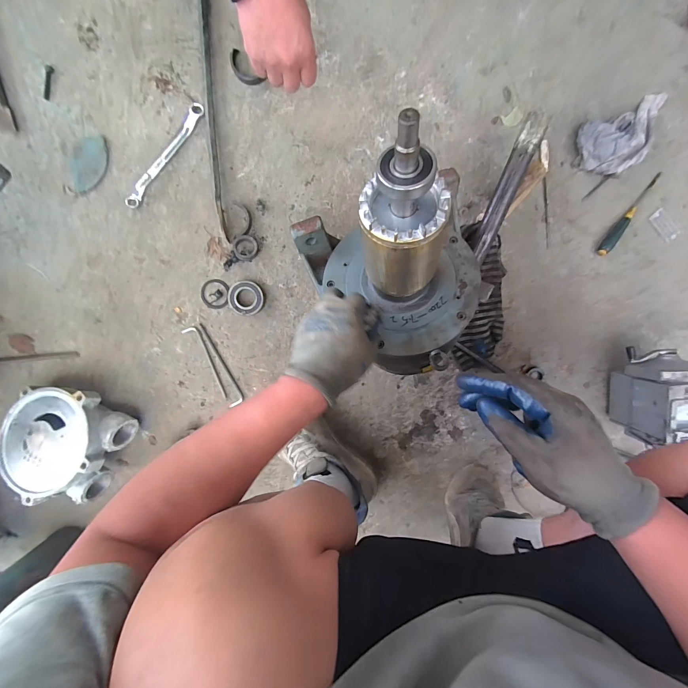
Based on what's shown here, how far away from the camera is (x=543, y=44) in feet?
1.924

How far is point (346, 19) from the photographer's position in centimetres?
57.8

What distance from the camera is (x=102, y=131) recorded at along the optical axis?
0.596 m

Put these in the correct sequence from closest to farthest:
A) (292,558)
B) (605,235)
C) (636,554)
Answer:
(292,558) < (636,554) < (605,235)

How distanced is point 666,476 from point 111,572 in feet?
1.772

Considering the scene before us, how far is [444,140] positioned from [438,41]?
6.65 inches

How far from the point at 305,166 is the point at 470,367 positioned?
51.4cm

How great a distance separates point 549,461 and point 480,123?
623 millimetres

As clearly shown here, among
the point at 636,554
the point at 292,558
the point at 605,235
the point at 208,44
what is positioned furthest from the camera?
the point at 605,235

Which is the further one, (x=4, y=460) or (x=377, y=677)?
(x=4, y=460)

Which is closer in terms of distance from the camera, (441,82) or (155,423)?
(441,82)

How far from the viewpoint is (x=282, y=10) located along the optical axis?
38.1cm

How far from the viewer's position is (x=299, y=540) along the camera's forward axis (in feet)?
0.794

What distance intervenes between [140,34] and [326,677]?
36.24 inches

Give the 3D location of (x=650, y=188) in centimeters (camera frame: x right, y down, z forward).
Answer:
(59.9, -30.5, 61.9)

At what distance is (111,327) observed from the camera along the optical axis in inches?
25.65

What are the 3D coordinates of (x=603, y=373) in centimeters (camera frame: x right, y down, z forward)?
(54.5, 6.1, 66.4)

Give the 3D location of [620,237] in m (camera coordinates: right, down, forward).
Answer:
(0.538, -0.208, 0.617)

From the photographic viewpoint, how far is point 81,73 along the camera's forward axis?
1.898 feet

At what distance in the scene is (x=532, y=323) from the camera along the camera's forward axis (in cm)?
64.6

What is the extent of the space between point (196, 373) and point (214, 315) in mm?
132

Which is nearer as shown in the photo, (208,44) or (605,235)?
(208,44)

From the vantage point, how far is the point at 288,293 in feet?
2.089
